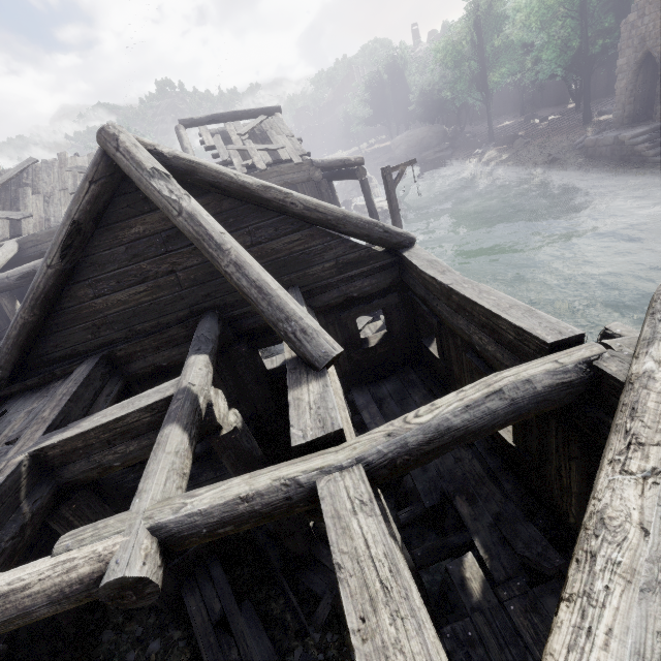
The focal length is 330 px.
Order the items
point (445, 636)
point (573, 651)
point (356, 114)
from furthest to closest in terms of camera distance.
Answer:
point (356, 114)
point (445, 636)
point (573, 651)

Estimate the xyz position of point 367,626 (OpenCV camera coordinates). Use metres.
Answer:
(0.20, 1.58, 1.77)

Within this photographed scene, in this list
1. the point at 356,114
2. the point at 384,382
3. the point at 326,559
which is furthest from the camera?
the point at 356,114

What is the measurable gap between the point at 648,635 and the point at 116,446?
5.15 meters

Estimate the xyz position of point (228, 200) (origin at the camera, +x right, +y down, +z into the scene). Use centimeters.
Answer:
(-176, -224, 572)

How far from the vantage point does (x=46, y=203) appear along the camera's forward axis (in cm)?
1330

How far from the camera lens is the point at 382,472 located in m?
2.66

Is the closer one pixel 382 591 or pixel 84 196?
pixel 382 591

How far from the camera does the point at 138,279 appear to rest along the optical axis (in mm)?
6020

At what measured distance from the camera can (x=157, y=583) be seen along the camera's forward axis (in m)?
2.45

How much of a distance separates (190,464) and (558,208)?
24.2 meters

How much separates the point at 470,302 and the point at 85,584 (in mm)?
4760

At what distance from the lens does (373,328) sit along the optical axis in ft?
34.4

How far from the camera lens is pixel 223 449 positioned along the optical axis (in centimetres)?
478

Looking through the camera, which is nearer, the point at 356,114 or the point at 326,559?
the point at 326,559

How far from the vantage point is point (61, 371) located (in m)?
6.34

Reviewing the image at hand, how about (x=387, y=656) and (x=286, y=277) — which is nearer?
(x=387, y=656)

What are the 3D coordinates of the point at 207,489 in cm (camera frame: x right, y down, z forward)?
(-104, 134, 279)

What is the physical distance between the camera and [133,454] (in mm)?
4457

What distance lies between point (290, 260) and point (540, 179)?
25779 millimetres

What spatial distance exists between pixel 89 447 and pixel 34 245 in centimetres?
1170

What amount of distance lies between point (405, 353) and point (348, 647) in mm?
5665

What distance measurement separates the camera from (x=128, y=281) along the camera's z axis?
6.00m
